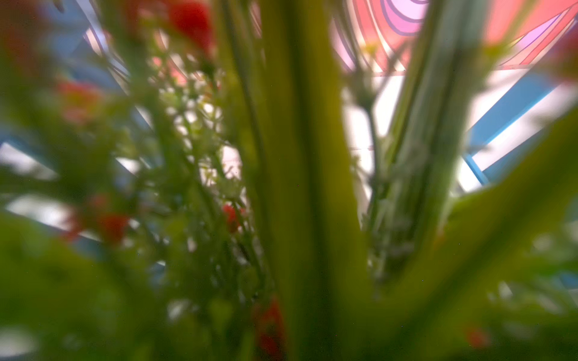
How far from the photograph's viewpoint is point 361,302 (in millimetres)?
56

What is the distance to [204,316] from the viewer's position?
0.223ft

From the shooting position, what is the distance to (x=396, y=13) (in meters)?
0.279

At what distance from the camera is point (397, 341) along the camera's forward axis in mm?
57

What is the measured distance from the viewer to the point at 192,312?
6.7cm

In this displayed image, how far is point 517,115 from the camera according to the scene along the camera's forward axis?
17.5cm

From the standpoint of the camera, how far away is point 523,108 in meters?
0.171

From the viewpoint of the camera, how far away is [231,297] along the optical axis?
7.4 cm

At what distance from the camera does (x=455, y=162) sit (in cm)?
6.1
